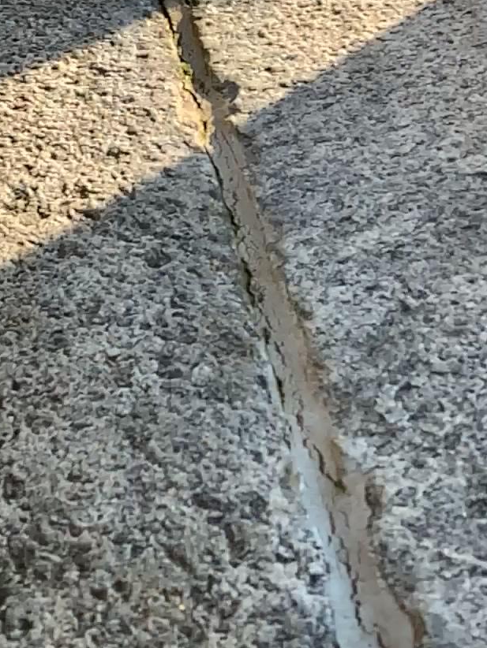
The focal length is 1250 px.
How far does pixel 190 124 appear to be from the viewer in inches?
22.6

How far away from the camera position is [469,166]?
1.77 feet

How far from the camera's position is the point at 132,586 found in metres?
0.39

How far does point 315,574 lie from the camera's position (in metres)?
0.39

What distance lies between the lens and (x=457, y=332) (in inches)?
18.2

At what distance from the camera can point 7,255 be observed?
0.50 m

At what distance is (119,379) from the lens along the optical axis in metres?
0.45

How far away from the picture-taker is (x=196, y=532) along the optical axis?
0.40 m

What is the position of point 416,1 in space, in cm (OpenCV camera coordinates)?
(9, -17, 65)

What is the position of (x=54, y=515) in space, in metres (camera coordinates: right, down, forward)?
(-0.06, 0.06, 0.41)

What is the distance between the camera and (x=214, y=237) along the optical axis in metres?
0.51

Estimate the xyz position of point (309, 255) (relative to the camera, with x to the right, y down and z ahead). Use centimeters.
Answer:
(3, -3, 50)
